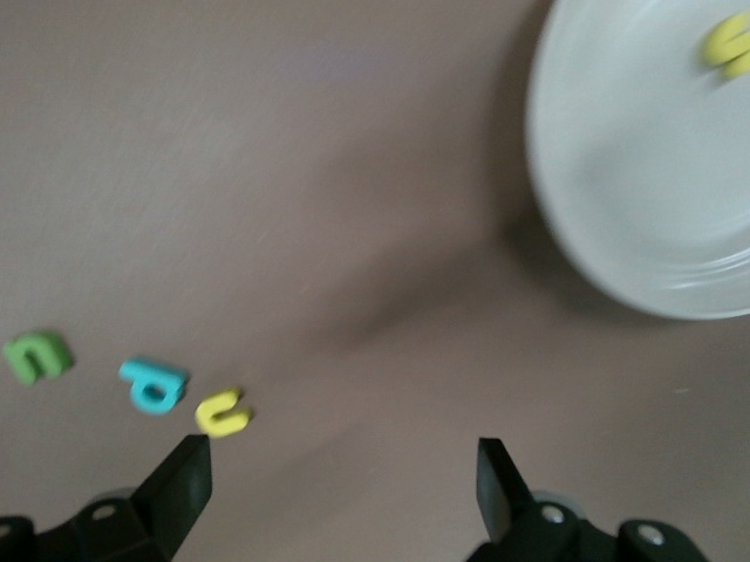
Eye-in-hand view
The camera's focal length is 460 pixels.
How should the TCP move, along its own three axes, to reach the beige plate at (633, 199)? 138 mm to the right, then 94 mm up, then 70 mm forward.
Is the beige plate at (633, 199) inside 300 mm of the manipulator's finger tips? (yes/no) Yes.
